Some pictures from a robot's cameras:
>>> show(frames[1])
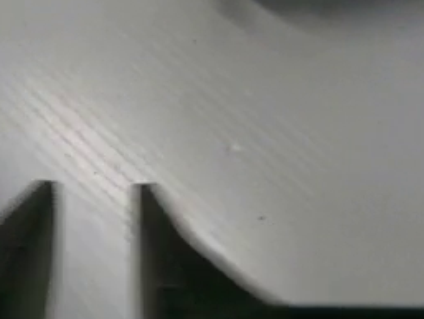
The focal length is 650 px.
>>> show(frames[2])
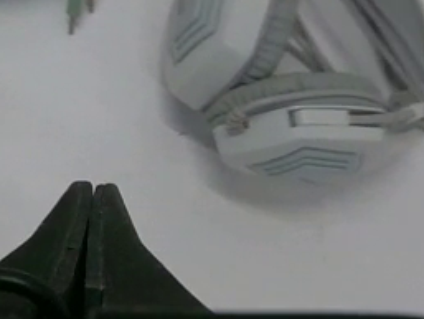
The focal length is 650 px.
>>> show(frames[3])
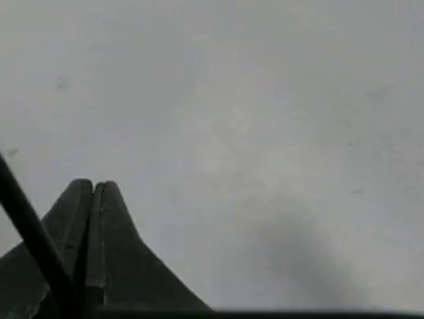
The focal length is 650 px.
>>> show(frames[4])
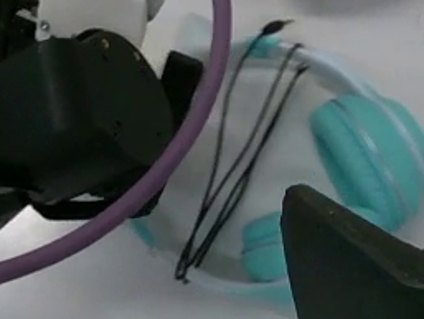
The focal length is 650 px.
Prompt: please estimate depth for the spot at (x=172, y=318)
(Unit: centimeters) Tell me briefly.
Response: The camera depth at the spot at (x=172, y=318) is 44.7 cm.

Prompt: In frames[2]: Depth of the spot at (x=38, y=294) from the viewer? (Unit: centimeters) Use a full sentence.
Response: The range from the camera to the spot at (x=38, y=294) is 8.1 cm.

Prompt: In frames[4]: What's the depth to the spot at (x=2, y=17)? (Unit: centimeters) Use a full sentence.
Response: The range from the camera to the spot at (x=2, y=17) is 35.6 cm.

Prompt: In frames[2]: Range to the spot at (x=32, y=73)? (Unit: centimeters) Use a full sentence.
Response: Along the camera's viewing axis, the spot at (x=32, y=73) is 39.8 cm out.

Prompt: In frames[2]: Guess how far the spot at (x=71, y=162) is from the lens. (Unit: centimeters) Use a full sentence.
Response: The distance between the lens and the spot at (x=71, y=162) is 39.7 cm.

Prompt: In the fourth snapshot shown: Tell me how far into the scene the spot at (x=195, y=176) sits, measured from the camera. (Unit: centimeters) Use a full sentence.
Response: The image puts the spot at (x=195, y=176) at a depth of 46.8 cm.

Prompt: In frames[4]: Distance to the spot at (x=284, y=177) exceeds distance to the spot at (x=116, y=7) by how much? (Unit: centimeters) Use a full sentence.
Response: The spot at (x=284, y=177) is more remote from the camera than the spot at (x=116, y=7) by 16.7 cm.

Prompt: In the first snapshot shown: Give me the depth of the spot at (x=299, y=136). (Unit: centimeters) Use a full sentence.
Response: The range from the camera to the spot at (x=299, y=136) is 26.8 cm.

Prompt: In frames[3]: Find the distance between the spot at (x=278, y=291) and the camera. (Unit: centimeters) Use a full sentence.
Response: The z-distance from the camera to the spot at (x=278, y=291) is 24.5 cm.

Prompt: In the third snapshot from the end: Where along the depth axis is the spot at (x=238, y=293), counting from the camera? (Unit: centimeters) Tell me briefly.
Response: The camera depth at the spot at (x=238, y=293) is 42.5 cm.

